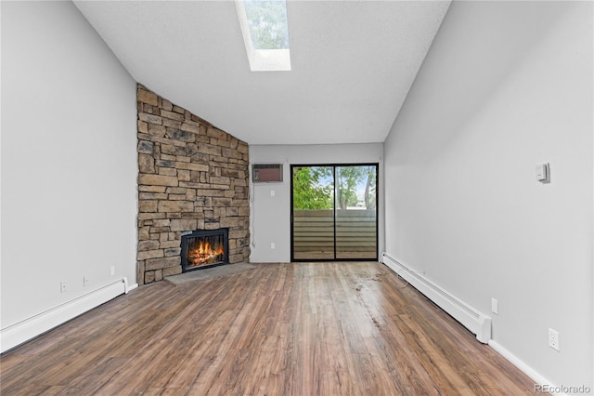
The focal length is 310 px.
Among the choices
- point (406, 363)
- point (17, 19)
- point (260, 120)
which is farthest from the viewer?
point (260, 120)

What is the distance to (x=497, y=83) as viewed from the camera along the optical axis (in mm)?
2303

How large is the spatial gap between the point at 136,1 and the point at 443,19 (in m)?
3.11

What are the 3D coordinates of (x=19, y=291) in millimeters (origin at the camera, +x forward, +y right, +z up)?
(2498, -2259, -758)

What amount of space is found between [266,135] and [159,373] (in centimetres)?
429

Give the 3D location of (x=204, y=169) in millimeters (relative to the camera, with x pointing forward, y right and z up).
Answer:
(5145, -1546, 474)

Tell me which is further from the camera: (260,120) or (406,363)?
(260,120)

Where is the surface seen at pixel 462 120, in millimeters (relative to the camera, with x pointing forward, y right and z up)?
(2826, 1523, 713)

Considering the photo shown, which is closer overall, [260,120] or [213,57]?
[213,57]

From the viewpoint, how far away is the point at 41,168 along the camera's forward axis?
2.71 metres

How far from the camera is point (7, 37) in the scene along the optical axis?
8.02 feet

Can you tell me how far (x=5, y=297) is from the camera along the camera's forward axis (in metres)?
2.38

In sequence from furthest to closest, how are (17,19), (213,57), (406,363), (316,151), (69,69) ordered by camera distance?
(316,151) → (213,57) → (69,69) → (17,19) → (406,363)

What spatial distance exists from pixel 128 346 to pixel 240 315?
1021mm

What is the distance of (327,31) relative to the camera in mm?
3379

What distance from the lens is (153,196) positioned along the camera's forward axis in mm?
4457

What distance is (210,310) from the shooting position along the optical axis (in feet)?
10.6

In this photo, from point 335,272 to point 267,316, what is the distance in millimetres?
2204

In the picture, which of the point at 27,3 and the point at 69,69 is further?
the point at 69,69

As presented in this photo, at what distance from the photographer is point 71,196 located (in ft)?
10.1

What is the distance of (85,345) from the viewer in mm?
2463

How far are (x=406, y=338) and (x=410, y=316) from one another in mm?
563

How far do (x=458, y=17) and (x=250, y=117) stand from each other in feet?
10.4
